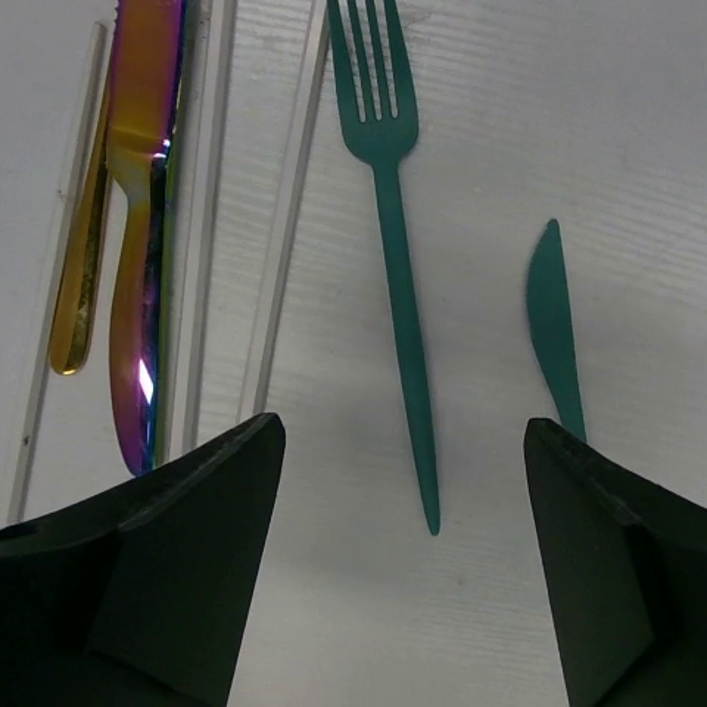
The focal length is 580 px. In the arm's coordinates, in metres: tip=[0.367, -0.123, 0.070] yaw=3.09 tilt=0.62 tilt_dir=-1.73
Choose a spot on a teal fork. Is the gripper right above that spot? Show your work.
Teal fork: pixel (382, 139)
Where the gripper would land: (397, 379)
Error right in the image ≈ -0.004 m
Error up in the image ≈ 0.075 m
Image right, in the arm's axes = (cos(yaw), sin(yaw)) = (cos(3.09), sin(3.09)) = (-0.999, 0.052)
Image up, in the arm's axes = (-sin(yaw), cos(yaw)) = (-0.052, -0.999)
Move = error right × image right + error up × image up = -0.004 × (-0.999, 0.052) + 0.075 × (-0.052, -0.999) = (0.000, -0.075) m
Goal = tip + move = (0.367, -0.123) + (0.000, -0.075) = (0.367, -0.198) m
Distance to move = √(0.000² + (-0.075)²) = 0.075 m
Lined up (within 0.02 m)? 0.075 ≥ 0.02, so no
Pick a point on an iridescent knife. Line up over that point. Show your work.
Iridescent knife: pixel (150, 25)
Where the gripper would land: (397, 379)
Error right in the image ≈ -0.066 m
Error up in the image ≈ 0.104 m
Image right, in the arm's axes = (cos(yaw), sin(yaw)) = (cos(3.09), sin(3.09)) = (-0.999, 0.052)
Image up, in the arm's axes = (-sin(yaw), cos(yaw)) = (-0.052, -0.999)
Move = error right × image right + error up × image up = -0.066 × (-0.999, 0.052) + 0.104 × (-0.052, -0.999) = (0.061, -0.107) m
Goal = tip + move = (0.367, -0.123) + (0.061, -0.107) = (0.428, -0.230) m
Distance to move = √(0.061² + (-0.107)²) = 0.123 m
Lined up before moving (within 0.02 m)? 0.123 ≥ 0.02, so no
